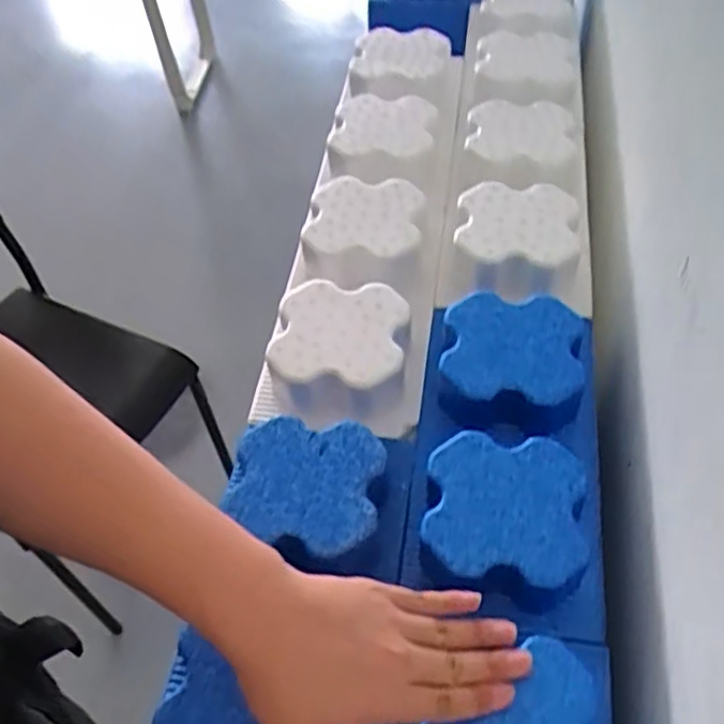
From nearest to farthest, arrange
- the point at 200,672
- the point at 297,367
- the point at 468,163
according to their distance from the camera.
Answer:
the point at 200,672 → the point at 297,367 → the point at 468,163

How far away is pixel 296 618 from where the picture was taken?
42.7 cm

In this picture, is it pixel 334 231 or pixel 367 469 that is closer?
pixel 367 469

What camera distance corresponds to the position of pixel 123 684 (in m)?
1.496

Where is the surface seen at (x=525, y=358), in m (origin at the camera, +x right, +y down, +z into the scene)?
(0.136, -0.003, 0.629)

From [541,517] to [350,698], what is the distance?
0.188 metres

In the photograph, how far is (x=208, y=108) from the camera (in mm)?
2659

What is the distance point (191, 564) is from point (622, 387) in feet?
1.395

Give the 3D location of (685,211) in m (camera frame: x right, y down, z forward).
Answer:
(0.391, -0.181, 0.912)

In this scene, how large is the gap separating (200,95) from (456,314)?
89.21 inches

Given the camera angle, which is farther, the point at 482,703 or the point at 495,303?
the point at 495,303

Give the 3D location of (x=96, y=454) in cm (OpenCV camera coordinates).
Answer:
(-15.3, 5.3, 43.6)

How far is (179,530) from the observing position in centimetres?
43.6

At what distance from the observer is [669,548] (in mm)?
591

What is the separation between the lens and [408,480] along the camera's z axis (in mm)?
623

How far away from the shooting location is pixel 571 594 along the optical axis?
550 mm

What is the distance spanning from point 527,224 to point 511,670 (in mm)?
421

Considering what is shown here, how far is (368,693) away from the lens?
1.395 ft

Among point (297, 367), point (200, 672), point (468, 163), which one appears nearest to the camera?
point (200, 672)

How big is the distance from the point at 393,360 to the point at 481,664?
252 millimetres

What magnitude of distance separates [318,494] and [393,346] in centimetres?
14.8

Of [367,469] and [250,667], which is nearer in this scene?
[250,667]

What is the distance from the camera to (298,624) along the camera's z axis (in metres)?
0.426
